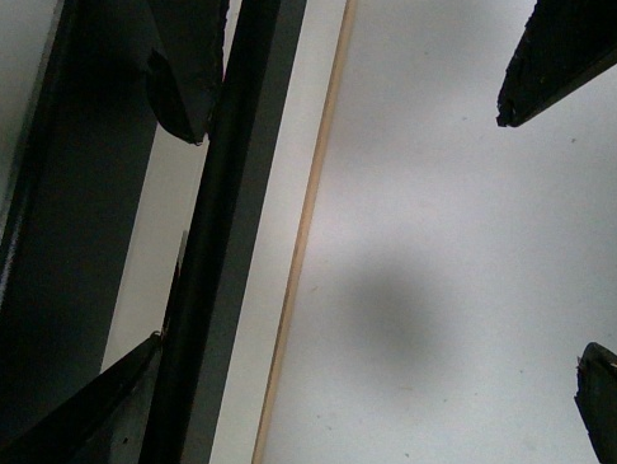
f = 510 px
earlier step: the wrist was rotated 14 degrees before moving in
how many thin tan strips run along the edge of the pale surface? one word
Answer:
one
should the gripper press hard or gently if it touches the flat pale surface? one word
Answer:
gently
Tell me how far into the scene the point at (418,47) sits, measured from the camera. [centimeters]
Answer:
24.9 centimetres.
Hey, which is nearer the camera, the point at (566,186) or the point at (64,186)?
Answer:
The point at (64,186).
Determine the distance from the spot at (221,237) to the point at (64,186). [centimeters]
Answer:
3.0 centimetres.
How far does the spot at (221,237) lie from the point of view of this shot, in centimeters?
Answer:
8.7 centimetres.
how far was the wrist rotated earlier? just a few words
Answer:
14 degrees
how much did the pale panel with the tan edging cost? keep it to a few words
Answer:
can't tell from a photo
